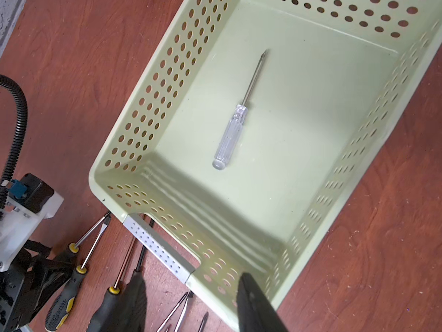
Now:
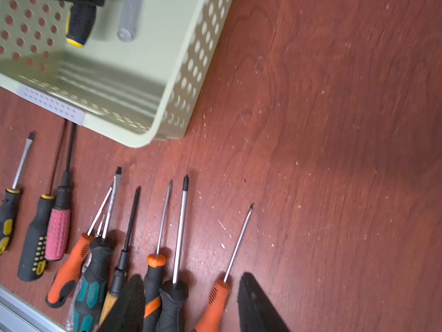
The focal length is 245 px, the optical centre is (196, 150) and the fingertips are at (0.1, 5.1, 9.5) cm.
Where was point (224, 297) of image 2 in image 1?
out of view
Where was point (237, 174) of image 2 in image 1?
out of view
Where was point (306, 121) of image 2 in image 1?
[399, 316]
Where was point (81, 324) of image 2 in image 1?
out of view
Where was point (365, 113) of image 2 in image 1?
out of view
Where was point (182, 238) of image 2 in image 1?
out of view
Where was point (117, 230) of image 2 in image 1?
out of view
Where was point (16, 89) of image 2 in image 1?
[122, 217]
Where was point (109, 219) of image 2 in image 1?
out of view
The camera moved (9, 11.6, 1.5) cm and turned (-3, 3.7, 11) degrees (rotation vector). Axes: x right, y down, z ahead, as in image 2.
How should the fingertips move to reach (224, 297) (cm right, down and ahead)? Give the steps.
Match in image 1: out of view, so can't triangulate
Depth by eye ≈ 22.9 cm
Right of the camera ≈ 2.6 cm
Down from the camera ≈ 12.8 cm
Offset = (right, down, depth) − fingertips = (2.6, 12.8, 22.9) − (0.1, 5.1, 9.5) = (2.5, 7.7, 13.4) cm
Between the fingers? no
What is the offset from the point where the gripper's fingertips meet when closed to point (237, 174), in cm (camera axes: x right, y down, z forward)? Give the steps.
Match in image 1: out of view, so can't triangulate
Depth by eye ≈ 24.0 cm
Right of the camera ≈ 4.1 cm
Down from the camera ≈ 2.2 cm
Offset = (right, down, depth) − fingertips = (4.1, 2.2, 24.0) − (0.1, 5.1, 9.5) = (4.0, -2.9, 14.5) cm
Between the fingers? no
